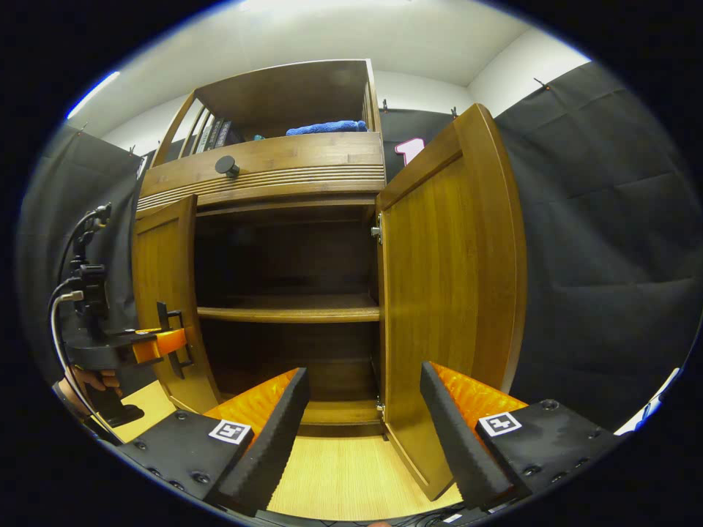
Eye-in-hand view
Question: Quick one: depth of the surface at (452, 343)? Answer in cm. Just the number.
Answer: 16.5

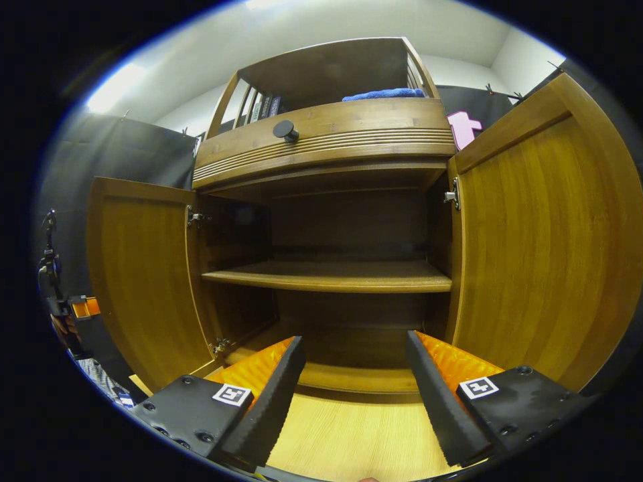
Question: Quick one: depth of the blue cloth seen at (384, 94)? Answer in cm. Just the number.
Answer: 33.9

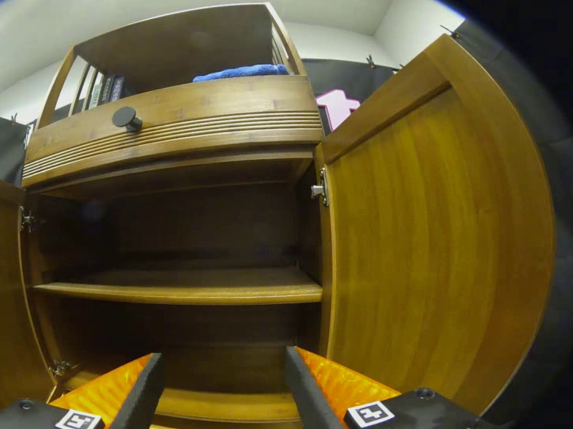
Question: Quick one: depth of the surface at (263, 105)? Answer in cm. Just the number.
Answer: 36.3

